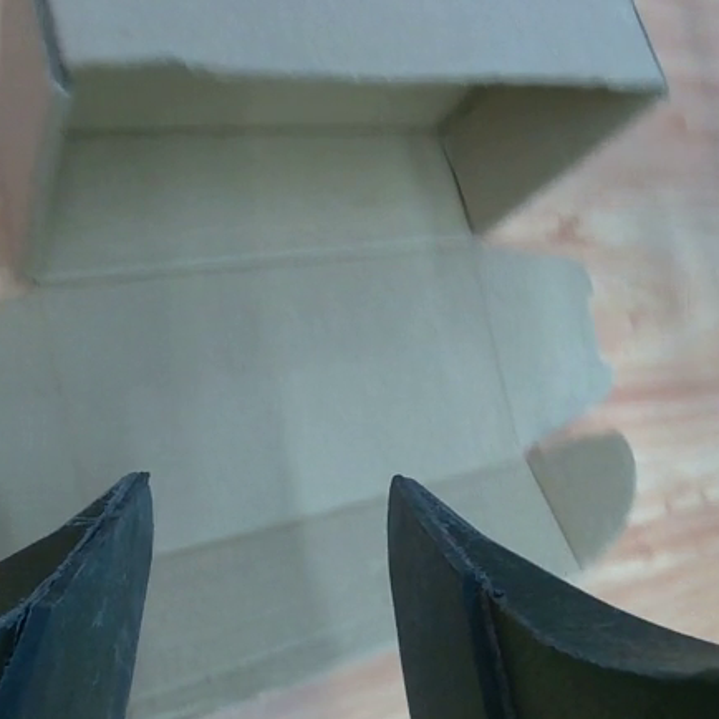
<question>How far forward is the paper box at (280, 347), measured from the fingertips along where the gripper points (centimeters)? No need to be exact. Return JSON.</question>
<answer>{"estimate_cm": 9}</answer>
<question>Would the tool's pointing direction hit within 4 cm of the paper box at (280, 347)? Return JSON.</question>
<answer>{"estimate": false}</answer>
